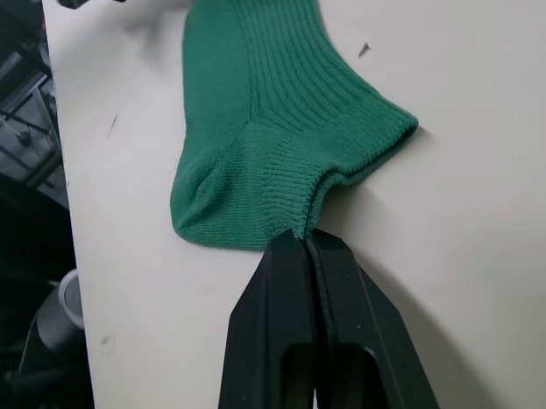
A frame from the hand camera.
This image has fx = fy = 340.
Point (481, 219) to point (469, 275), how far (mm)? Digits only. 16
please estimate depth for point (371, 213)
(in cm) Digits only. 10.4
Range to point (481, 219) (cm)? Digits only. 9.1
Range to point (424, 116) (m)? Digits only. 0.110
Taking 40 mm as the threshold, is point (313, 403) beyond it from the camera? yep
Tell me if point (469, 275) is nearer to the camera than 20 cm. yep
